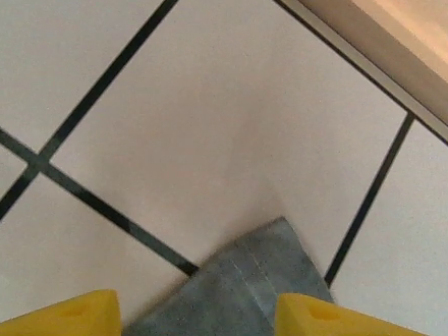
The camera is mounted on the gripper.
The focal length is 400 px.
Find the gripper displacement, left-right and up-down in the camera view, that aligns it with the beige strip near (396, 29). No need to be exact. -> right: 7 cm and up: 5 cm
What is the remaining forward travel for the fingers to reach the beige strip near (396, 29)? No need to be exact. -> 9 cm
